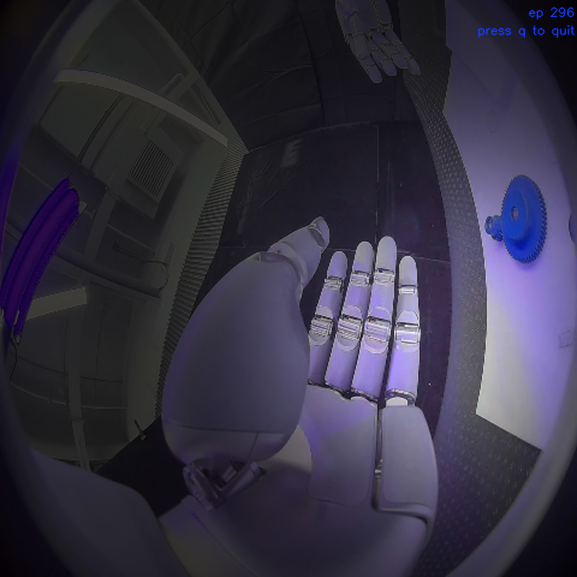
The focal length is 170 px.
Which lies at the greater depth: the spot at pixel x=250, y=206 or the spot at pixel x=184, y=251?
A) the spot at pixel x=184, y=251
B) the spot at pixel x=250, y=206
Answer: A
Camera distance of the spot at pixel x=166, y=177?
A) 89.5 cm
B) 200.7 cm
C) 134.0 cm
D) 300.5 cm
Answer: C
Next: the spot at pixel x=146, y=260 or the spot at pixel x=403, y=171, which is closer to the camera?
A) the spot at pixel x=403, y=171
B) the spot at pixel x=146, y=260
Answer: A
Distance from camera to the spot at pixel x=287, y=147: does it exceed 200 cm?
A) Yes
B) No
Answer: B
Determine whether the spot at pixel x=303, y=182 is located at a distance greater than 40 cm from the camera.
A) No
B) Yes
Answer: B
